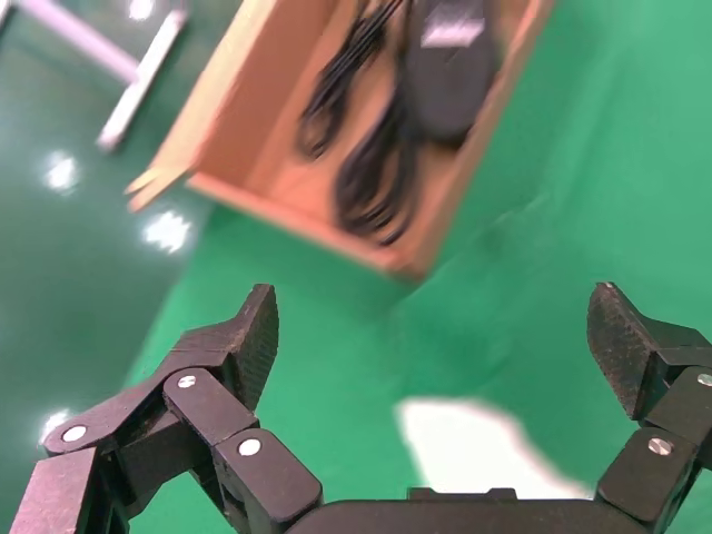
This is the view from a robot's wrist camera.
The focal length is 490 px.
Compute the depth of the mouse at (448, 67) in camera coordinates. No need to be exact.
Roughly 32 centimeters
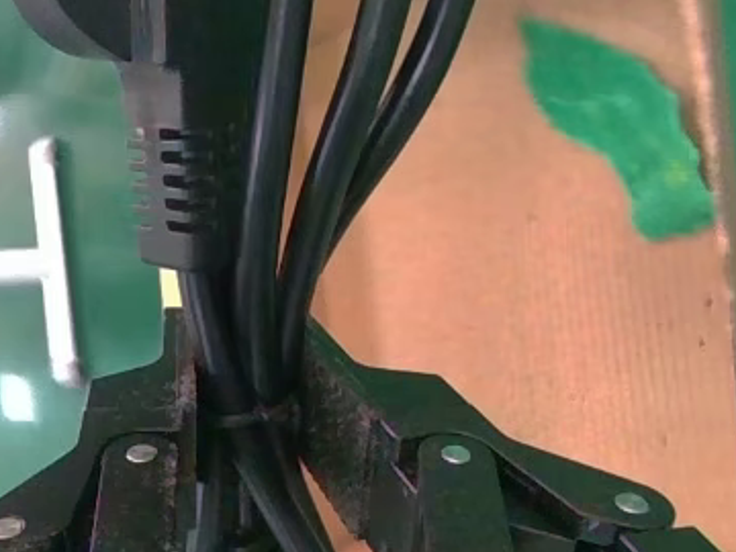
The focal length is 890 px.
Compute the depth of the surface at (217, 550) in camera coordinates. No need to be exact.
Roughly 15 centimeters
